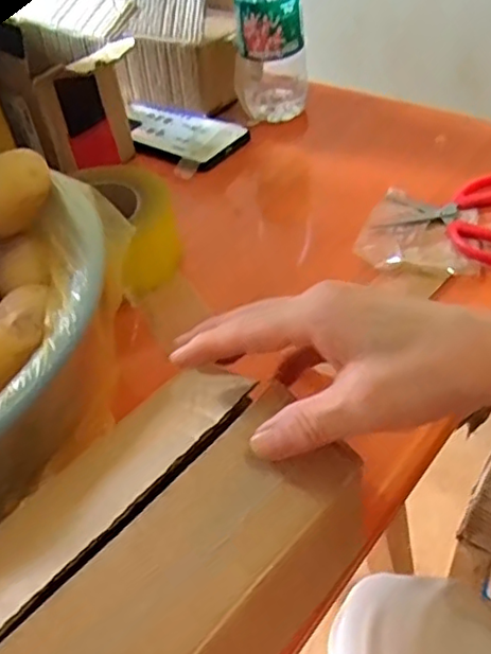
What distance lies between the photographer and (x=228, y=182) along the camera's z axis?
0.745 m

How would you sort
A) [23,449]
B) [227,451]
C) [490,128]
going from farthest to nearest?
[490,128], [23,449], [227,451]

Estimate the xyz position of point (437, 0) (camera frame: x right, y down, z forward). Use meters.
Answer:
(0.314, -0.534, 1.124)

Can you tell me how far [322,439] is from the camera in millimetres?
273

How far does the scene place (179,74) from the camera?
0.677m

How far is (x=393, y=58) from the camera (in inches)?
48.18

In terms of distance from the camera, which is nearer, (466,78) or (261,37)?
(261,37)

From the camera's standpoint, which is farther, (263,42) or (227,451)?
(263,42)

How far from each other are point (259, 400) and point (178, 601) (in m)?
0.094

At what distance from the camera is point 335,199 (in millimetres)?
683

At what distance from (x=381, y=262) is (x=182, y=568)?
30.5 centimetres

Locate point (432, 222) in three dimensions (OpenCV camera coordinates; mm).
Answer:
(147, -83, 536)

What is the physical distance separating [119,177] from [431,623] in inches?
16.47

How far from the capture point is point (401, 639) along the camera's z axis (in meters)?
0.506

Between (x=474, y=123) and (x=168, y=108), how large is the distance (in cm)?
30.5

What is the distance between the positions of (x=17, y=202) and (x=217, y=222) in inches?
14.88

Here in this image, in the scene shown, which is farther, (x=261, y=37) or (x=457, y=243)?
(x=261, y=37)

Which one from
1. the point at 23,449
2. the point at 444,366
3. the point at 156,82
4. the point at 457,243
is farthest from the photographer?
the point at 156,82

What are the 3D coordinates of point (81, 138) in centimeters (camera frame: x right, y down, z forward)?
(-15.5, -17.7, 63.9)

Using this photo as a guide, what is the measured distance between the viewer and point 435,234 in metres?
0.527

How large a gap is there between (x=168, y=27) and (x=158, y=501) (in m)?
0.526

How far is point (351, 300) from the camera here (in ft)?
0.901

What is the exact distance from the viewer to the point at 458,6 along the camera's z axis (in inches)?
44.10
